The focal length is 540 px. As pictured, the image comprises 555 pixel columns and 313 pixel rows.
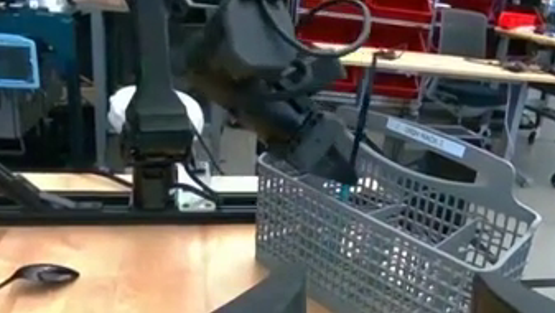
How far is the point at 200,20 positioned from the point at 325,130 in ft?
0.489

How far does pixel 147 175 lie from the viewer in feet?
2.410

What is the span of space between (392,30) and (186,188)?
4097 mm

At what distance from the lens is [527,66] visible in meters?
3.644

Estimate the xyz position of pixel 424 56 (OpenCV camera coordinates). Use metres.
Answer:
(0.988, -0.666, 3.536)

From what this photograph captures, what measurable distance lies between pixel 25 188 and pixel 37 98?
2.386 metres

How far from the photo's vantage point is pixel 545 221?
2.974m

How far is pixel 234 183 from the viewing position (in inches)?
34.63

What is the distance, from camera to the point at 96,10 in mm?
2671

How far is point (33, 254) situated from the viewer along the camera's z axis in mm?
653

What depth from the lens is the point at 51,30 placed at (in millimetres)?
2628

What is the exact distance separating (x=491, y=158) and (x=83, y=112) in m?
2.758

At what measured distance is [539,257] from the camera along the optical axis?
8.344 ft

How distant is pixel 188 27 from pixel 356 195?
0.272 m

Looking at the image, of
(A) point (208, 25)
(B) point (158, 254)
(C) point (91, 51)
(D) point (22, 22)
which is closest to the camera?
(A) point (208, 25)

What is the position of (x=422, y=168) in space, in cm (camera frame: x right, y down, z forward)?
(16.2, 1.4, 58.2)

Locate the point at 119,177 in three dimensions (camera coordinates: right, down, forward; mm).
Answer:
(-239, 33, 850)

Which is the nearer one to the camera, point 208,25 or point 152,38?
point 208,25

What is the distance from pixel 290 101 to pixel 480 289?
43.5 cm

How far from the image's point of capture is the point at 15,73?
2.585 meters

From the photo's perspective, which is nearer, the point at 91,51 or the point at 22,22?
the point at 22,22

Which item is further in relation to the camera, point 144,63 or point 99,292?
point 144,63

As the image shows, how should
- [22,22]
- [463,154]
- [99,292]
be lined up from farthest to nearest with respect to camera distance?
[22,22]
[99,292]
[463,154]
